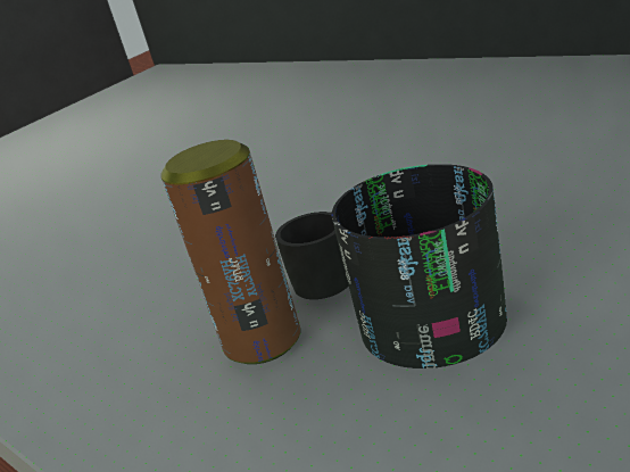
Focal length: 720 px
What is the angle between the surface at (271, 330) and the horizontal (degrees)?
90

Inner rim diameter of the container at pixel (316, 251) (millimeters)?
41

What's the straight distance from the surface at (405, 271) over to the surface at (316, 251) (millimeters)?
111

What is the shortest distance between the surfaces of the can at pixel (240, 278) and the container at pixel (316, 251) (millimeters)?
23

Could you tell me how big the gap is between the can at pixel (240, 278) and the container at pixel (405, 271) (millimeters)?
38

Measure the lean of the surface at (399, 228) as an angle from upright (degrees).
0

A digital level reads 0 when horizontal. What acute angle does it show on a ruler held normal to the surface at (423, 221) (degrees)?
0

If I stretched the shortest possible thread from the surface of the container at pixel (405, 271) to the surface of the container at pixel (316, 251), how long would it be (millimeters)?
31

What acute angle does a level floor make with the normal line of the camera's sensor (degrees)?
27

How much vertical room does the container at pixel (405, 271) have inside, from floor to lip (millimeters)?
81

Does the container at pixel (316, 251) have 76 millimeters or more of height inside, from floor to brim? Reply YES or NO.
NO.

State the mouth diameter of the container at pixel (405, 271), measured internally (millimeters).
85

